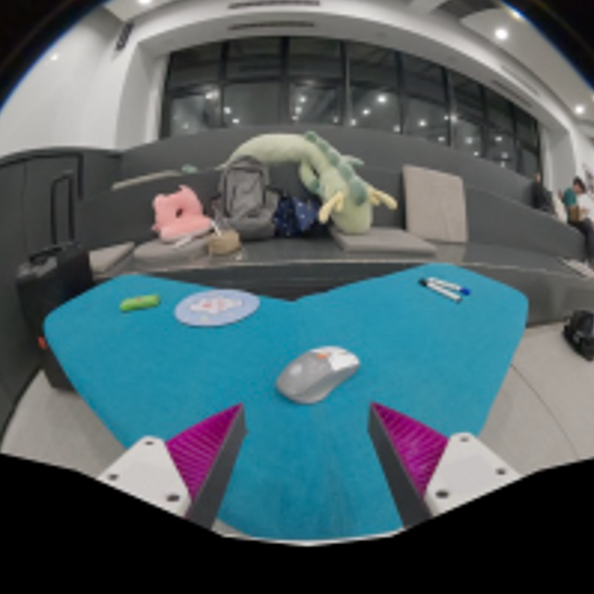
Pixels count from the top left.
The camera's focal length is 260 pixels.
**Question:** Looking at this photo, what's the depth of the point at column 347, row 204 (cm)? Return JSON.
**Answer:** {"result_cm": 113.3}

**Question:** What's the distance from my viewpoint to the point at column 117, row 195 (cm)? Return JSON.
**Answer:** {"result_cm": 123.8}

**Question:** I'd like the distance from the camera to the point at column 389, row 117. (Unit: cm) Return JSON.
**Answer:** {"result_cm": 244.2}

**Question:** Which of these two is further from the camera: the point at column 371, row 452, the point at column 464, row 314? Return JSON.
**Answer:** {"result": "point at column 464, row 314"}

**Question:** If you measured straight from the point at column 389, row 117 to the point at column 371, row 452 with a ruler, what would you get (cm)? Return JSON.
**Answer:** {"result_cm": 337.0}

